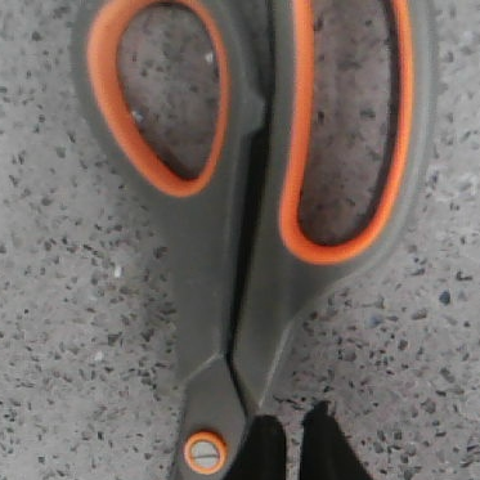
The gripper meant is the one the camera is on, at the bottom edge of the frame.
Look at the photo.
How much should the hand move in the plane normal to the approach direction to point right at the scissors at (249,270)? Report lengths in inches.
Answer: Left 0.4 inches / up 1.0 inches.
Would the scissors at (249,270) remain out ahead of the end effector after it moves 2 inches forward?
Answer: No.
